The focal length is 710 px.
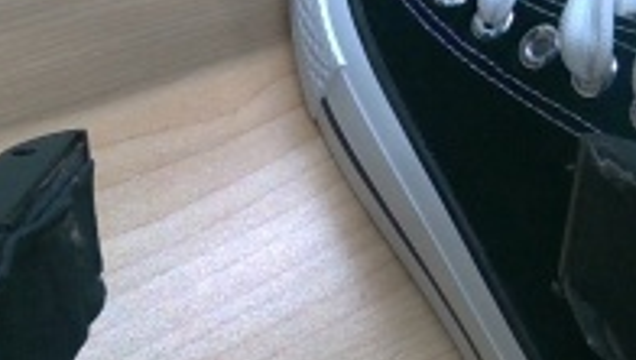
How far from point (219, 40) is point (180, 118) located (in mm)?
32

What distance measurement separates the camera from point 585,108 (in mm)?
164

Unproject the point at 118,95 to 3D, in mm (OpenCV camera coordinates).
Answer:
(-56, -24, 196)

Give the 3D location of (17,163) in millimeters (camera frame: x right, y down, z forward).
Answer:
(-40, -2, 93)

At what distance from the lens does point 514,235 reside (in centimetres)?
16.1

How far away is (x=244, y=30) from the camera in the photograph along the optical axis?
0.22 meters

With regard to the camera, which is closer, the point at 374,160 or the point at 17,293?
the point at 17,293

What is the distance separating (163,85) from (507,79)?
94mm

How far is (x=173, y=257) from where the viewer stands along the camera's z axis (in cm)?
17.5

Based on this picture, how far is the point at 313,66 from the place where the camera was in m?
0.20

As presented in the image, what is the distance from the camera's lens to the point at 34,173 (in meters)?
0.09

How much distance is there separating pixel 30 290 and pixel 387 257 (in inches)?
4.69

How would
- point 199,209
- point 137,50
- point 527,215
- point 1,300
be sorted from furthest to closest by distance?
point 137,50, point 199,209, point 527,215, point 1,300

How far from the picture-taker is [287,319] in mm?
174

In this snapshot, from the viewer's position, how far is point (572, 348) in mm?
151

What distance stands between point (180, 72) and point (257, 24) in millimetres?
32

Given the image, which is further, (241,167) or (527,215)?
(241,167)

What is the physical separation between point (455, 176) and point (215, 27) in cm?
9.2

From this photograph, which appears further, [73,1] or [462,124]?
[73,1]

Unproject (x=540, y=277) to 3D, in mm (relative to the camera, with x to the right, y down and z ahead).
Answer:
(48, 21, 156)

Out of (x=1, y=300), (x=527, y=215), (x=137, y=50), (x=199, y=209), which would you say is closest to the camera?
(x=1, y=300)

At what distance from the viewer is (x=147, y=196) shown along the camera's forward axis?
182mm

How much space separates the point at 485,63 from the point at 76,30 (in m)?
0.12
